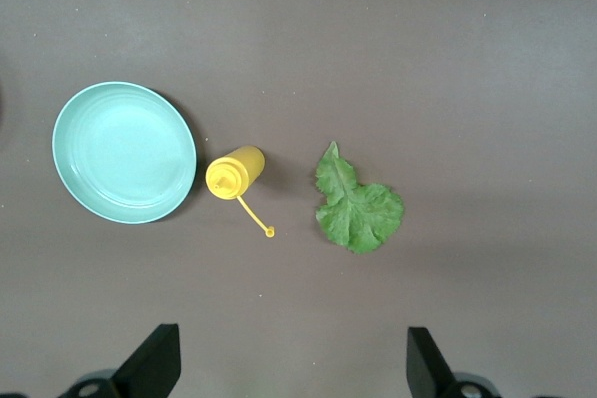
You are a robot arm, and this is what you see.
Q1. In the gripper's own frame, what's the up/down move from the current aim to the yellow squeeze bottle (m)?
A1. up: 0.053

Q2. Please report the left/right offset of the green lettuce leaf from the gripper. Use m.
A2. right: 0.068

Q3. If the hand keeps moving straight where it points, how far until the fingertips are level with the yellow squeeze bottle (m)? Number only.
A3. 0.256

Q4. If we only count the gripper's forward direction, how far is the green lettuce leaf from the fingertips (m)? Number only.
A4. 0.408

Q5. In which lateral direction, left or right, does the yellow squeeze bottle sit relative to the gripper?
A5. left

